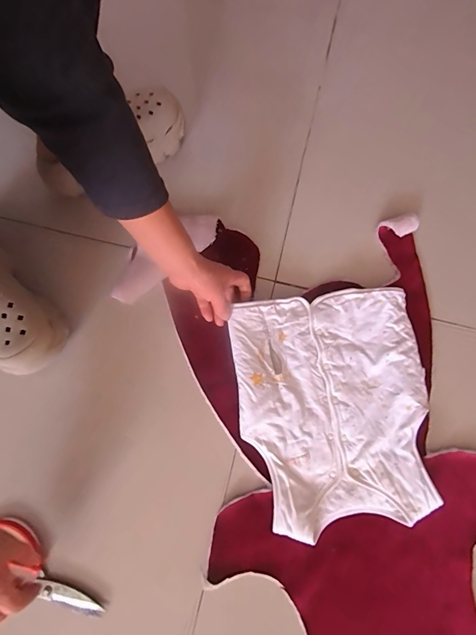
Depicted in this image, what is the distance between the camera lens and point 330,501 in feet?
1.594

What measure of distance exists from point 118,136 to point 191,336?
1.001 ft

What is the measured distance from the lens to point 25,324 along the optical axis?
1.567 feet

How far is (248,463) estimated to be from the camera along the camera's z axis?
50.8cm

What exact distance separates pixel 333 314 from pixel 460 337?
0.698ft

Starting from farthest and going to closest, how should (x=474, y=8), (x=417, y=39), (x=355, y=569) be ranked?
1. (x=417, y=39)
2. (x=474, y=8)
3. (x=355, y=569)

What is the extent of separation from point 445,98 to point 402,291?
1.057 metres

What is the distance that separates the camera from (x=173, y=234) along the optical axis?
1.311 ft

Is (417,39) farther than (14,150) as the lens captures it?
Yes

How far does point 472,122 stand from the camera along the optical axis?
113.2 centimetres

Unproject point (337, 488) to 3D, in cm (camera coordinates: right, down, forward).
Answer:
(14.1, 24.1, 49.1)

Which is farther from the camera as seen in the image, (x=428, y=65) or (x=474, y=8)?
(x=428, y=65)

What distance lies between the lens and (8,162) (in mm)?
804

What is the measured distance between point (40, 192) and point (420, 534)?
1.013m

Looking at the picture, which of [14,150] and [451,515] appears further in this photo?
[14,150]

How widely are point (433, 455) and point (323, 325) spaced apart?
0.244 m

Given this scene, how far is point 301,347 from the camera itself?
0.531 m

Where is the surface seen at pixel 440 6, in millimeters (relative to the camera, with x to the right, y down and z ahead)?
(604, -930, 1040)

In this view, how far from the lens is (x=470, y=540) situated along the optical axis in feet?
1.560

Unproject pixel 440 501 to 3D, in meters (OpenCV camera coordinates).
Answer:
(0.265, 0.241, 0.456)

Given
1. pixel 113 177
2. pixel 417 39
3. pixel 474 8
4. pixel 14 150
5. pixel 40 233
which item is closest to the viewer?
pixel 113 177

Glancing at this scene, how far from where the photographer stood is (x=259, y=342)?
0.523m

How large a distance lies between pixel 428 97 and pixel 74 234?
4.287 ft
